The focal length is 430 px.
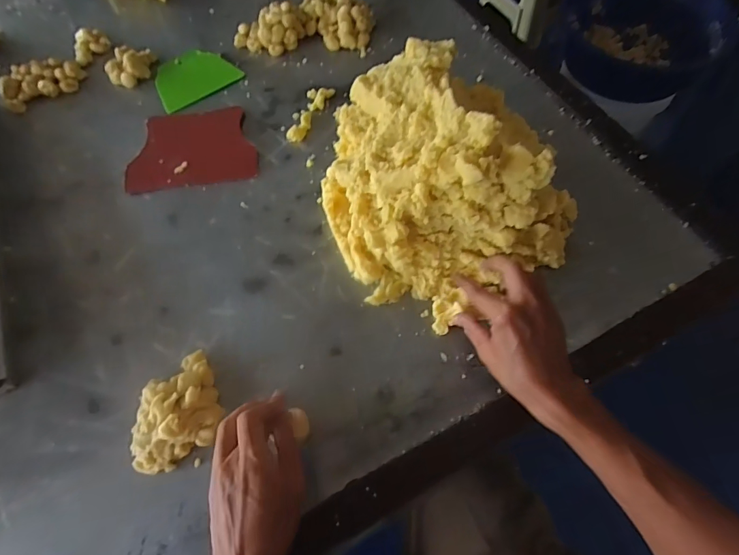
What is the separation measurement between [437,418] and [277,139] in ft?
1.435

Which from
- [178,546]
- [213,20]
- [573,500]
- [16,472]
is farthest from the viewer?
[213,20]

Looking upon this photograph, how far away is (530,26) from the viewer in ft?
5.338

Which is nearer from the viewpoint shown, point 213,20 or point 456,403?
point 456,403

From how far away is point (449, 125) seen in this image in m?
0.425

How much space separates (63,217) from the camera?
1.923 ft

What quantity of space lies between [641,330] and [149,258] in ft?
1.885

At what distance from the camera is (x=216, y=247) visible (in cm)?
54.3

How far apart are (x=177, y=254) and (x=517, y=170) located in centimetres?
40.4

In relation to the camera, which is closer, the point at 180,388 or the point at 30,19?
the point at 180,388

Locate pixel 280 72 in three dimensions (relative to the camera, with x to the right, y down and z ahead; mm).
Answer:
(-135, -318, 688)

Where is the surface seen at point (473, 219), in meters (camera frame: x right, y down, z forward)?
(0.106, -0.058, 0.432)

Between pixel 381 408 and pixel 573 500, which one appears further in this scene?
pixel 573 500

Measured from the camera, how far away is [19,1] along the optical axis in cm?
81.7

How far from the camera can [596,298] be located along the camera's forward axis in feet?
1.600

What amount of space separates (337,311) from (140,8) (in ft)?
2.290

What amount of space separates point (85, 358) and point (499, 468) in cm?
48.6

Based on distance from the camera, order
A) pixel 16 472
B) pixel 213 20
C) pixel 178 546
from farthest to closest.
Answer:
pixel 213 20 → pixel 16 472 → pixel 178 546

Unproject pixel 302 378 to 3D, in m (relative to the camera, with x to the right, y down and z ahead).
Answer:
(-0.068, 0.105, 0.460)

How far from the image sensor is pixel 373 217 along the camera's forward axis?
18.31 inches

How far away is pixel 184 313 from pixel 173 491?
18.5 cm

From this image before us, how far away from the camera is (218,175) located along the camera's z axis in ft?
1.971

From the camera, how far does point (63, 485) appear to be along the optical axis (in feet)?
1.429
